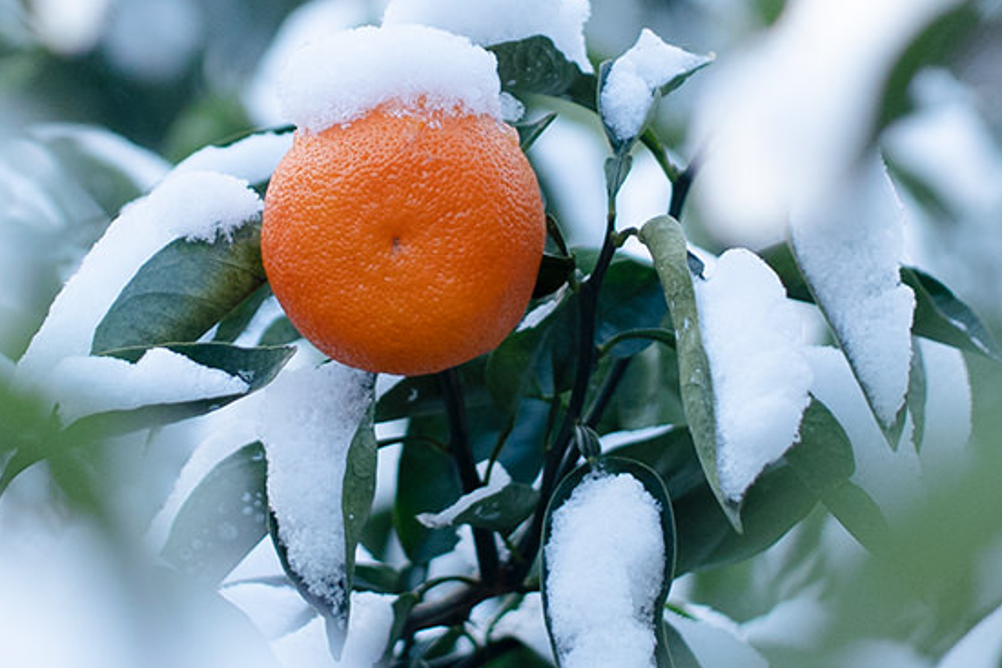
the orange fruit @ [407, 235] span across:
6.5 centimeters
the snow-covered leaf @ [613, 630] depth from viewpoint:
57.6 centimeters
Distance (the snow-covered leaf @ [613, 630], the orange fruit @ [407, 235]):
9.9 centimeters
